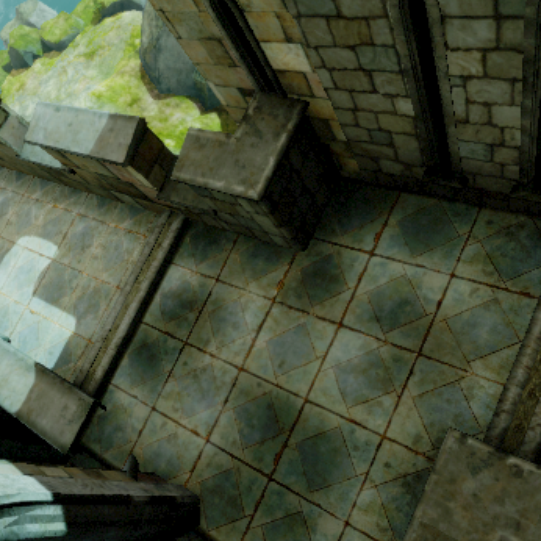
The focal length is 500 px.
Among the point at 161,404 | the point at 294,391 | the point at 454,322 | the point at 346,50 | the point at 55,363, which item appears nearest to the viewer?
the point at 346,50

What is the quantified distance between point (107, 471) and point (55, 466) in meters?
0.76

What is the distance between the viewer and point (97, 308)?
8.24 metres

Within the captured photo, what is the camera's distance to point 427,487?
14.8ft

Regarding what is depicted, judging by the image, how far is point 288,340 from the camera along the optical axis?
634cm

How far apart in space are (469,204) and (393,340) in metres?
1.88

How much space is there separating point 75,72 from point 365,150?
27.0 meters

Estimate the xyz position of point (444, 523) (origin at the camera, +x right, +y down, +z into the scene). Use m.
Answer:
(1.55, 2.26, 4.34)

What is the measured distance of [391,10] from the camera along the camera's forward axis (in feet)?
13.3

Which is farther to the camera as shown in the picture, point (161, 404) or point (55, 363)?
point (55, 363)

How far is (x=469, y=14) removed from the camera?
3.80 meters

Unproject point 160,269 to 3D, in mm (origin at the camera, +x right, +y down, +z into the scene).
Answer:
(-1689, 11, 7599)

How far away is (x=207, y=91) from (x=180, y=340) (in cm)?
2009

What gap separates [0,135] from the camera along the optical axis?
873 centimetres

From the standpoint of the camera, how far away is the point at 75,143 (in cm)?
713

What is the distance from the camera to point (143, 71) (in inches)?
1012

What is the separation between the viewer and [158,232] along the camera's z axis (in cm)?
784

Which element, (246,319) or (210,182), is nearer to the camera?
(210,182)

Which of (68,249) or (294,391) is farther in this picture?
(68,249)

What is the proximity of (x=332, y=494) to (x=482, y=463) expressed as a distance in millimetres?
1711

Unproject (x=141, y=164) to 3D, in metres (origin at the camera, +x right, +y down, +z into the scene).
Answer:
(-1.76, -1.41, 6.84)

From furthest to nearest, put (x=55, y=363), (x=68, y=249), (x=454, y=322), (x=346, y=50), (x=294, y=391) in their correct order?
1. (x=68, y=249)
2. (x=55, y=363)
3. (x=294, y=391)
4. (x=454, y=322)
5. (x=346, y=50)

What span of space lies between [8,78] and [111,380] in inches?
1220
